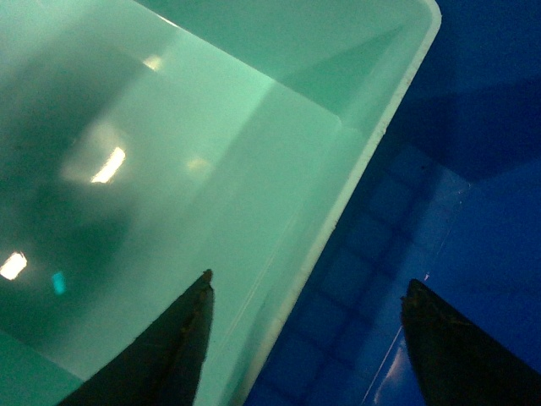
> What's the 3D distance pixel (x=250, y=78) to pixel (x=99, y=255)?
145 millimeters
> Who is nearer to the camera, pixel (x=23, y=236) or pixel (x=396, y=167)?
Pixel (x=23, y=236)
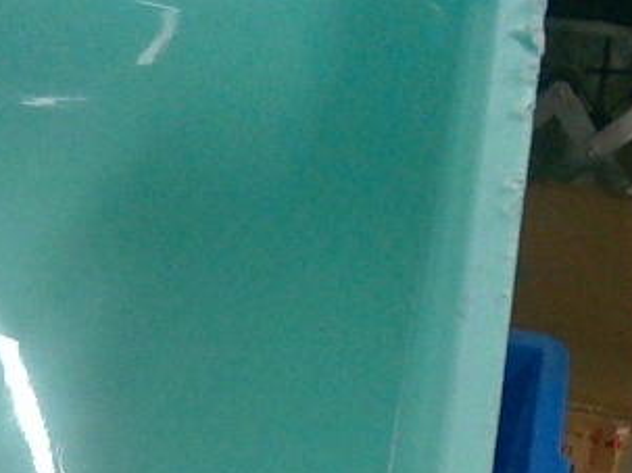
> What's the 3D distance pixel (x=71, y=392) to pixel (x=80, y=223)?
36 millimeters
